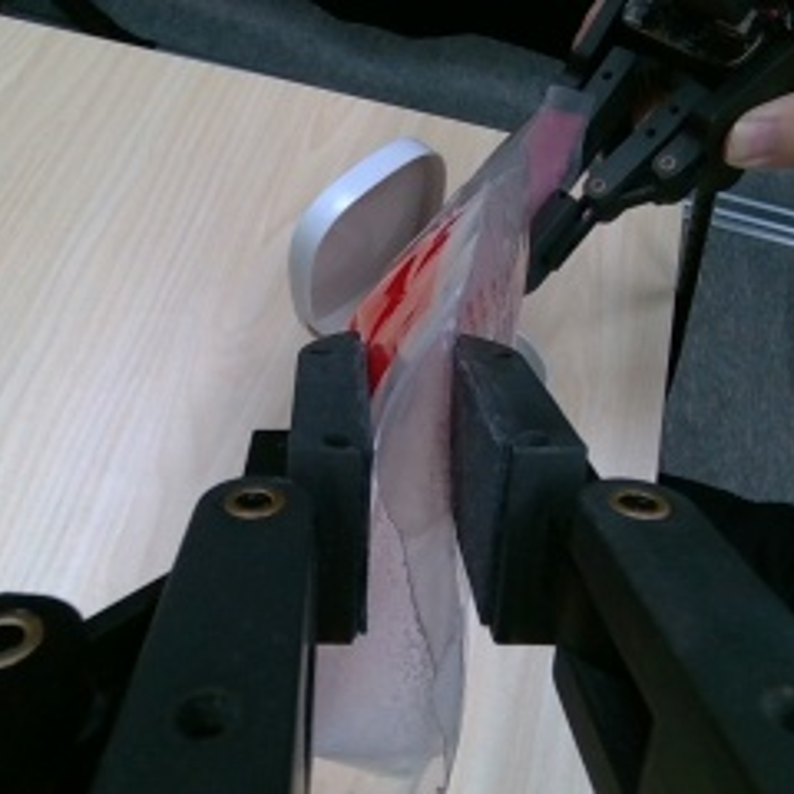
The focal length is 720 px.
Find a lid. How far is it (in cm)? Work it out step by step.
Pixel: (368, 213)
Endpoints: (295, 308), (421, 146)
Apparent span = sqrt((421 - 295)^2 + (308 - 146)^2) = 205 px
Actual span: about 7.3 cm
Distance from the camera = focal length * actual span / apparent span = 720 * 7.3 / 205 = 25.6 cm
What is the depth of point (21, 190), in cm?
46.8
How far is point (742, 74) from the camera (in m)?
0.252
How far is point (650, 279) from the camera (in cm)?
45.6
